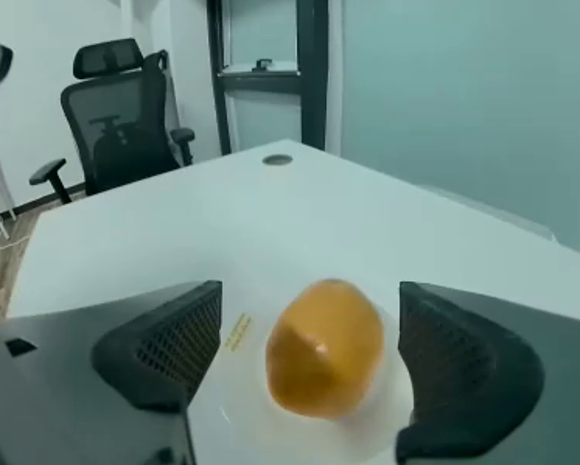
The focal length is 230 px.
Input: which is deeper the surface at <517, 115> or the surface at <397, 364>
Output: The surface at <517, 115>.
Input: Which is nearer in depth, the surface at <131, 168> or the surface at <456, 235>?
Output: The surface at <456, 235>.
Input: how far is the surface at <293, 276> from the surface at <352, 103> in real life
Round it.
Output: About 81 cm.
Input: What's the z-distance of the surface at <352, 103> from the camera? Round it.
Output: About 81 cm.
Input: Along the camera's depth axis, how much farther is the surface at <293, 106> than the surface at <293, 276>? Round it.
Output: About 77 cm.
Input: Distance of the surface at <456, 235> relative to the surface at <517, 115>? Round it.
Output: About 51 cm.
